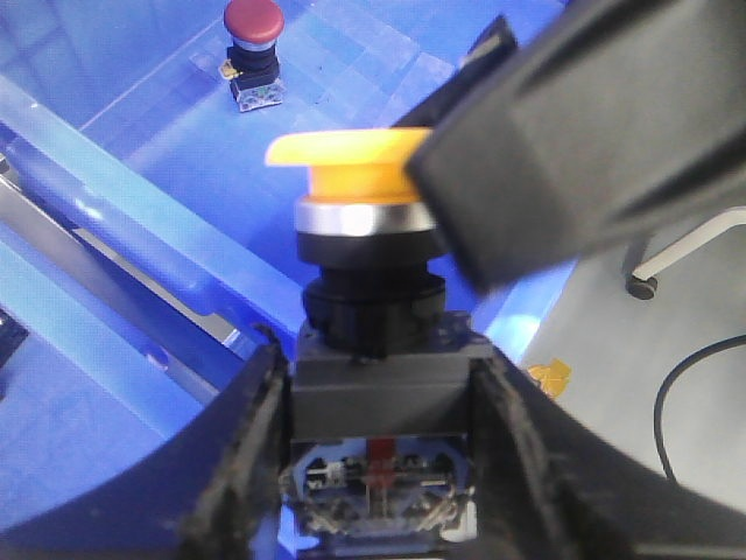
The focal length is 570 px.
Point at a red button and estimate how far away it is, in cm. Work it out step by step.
Pixel: (254, 22)
Edge pixels: (224, 22), (283, 22)
Apparent size = 283 − 224 = 59 px
Real size ≈ 3.9 cm
Distance from the camera = focal length × real size ÷ apparent size = 570 × 3.9 ÷ 59 = 37.7 cm
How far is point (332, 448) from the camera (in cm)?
10.8
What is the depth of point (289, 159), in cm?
10.7
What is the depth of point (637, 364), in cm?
126.3
